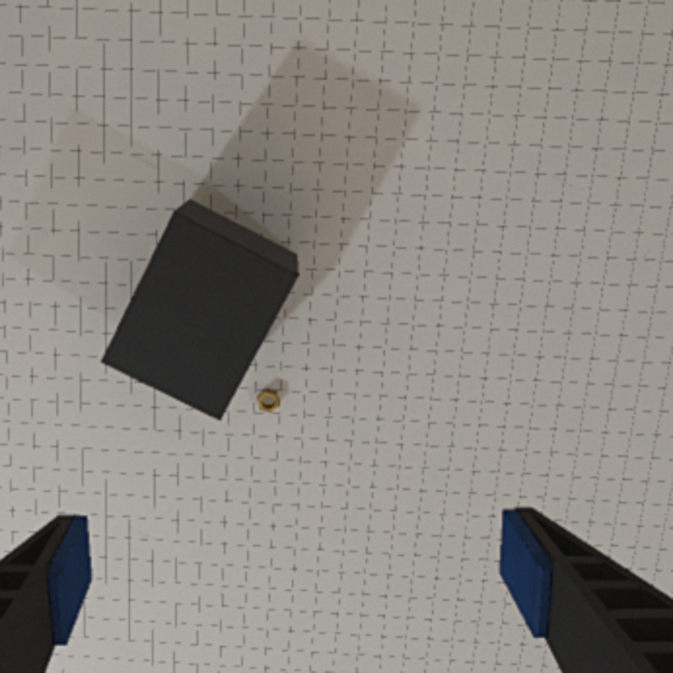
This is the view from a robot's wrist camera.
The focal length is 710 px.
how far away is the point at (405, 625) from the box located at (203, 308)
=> Approx. 28.1 cm
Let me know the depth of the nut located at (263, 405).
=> Approx. 45.3 cm
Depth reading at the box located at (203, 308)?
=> Approx. 37.0 cm
